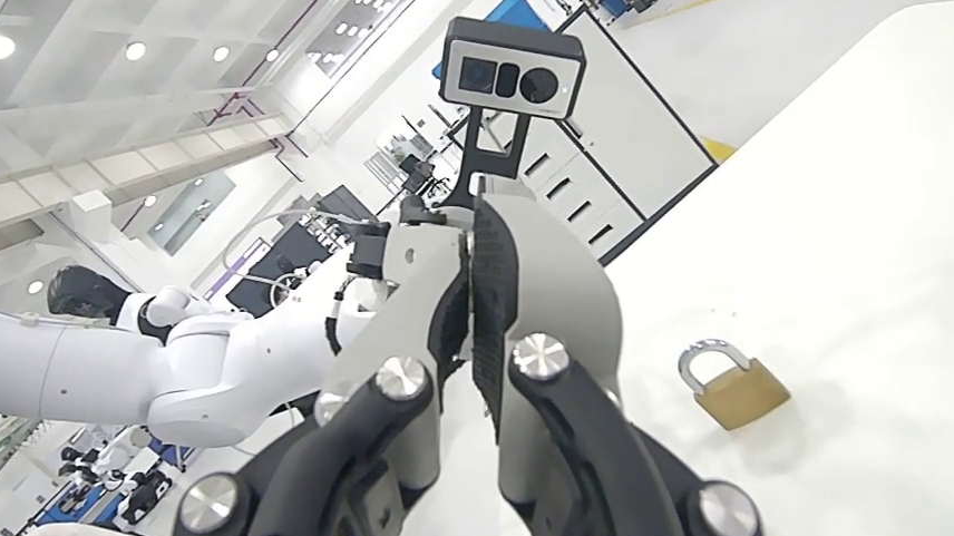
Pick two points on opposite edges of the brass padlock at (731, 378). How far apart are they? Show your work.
Real size ≈ 4.1 cm
Endpoints: (702, 408), (751, 360)
Apparent size = √((751 - 702)² + (408 - 360)²) = 69 px
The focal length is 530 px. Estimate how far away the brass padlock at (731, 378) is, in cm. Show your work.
Distance from the camera = focal length × real size / apparent size = 530 × 4.1 / 69 = 31.5 cm
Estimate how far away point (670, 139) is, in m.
2.58
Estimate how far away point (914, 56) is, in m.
0.44
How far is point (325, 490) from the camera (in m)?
0.07
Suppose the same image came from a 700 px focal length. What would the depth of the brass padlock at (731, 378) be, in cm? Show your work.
Distance from the camera = focal length × real size / apparent size = 700 × 4.1 / 69 = 41.6 cm
